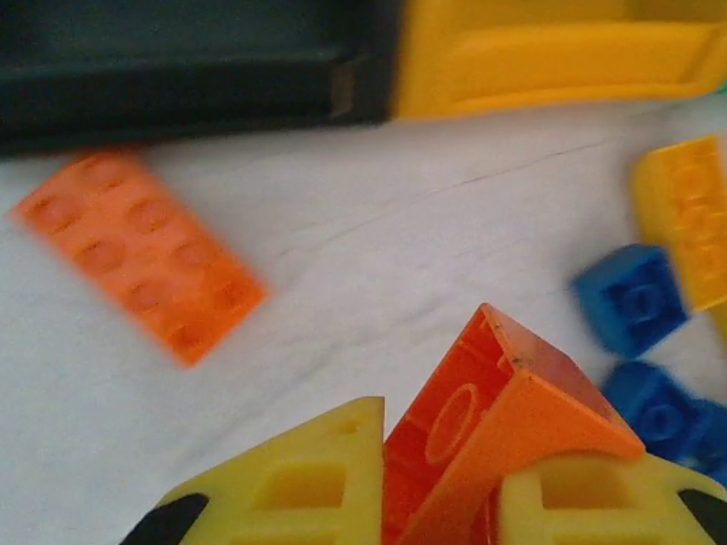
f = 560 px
- Longest side of the orange brick at 102,210 — how long, in cm? Return JSON.
- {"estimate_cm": 6.2}
- the orange brick at 102,210 broader than 2 cm
Return JSON.
- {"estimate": true}
- What distance is the orange brick at 102,210 from the camera at, in cm? Return JSON.
- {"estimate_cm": 15.0}
